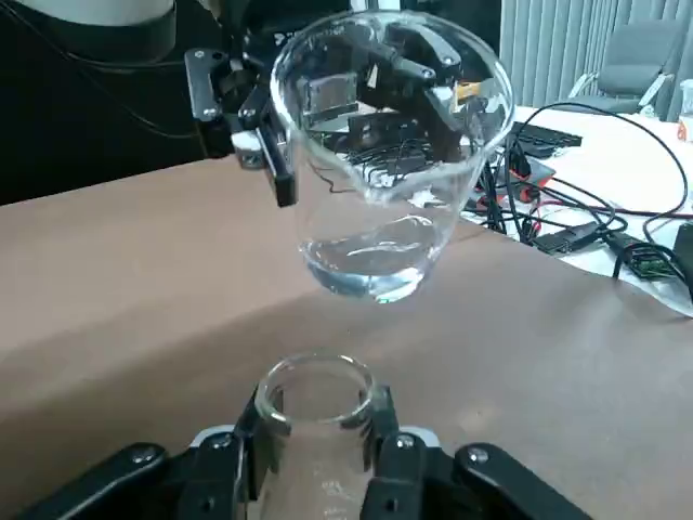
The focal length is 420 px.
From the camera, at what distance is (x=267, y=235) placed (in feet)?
2.12

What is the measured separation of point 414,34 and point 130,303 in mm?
457

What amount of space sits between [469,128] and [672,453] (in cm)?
24.5

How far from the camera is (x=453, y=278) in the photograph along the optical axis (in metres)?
0.48

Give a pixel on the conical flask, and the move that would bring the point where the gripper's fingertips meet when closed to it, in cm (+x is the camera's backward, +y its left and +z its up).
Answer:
(317, 456), offset (3.0, 0.1, -0.4)

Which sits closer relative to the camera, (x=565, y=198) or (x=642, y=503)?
(x=642, y=503)

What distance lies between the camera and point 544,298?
0.42m

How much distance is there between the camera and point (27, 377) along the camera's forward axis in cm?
40.6

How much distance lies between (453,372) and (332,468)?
0.24 metres

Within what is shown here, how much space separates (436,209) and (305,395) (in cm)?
10.5

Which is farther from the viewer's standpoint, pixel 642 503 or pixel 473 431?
pixel 473 431

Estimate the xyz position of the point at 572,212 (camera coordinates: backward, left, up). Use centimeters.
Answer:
(-59.1, -31.7, 6.9)

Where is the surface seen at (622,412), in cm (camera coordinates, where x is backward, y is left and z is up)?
(-29.5, -19.4, -10.7)

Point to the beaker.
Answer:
(391,163)

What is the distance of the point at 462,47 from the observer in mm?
200

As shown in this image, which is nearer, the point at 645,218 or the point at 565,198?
the point at 645,218

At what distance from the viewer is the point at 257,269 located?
21.80 inches

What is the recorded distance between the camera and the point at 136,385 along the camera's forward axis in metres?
0.38

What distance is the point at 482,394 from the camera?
324 millimetres
